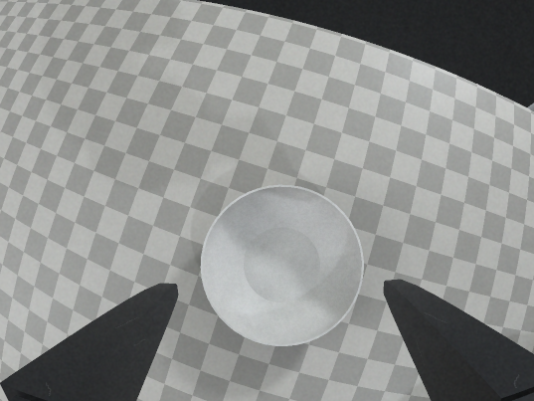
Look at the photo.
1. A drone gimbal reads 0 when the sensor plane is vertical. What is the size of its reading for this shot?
80°
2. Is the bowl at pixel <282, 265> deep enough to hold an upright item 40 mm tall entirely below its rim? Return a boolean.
false
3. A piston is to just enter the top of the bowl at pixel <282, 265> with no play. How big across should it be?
81 mm
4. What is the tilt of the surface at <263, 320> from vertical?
52°
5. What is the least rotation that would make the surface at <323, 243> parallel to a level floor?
28°
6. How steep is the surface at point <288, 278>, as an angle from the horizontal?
0°
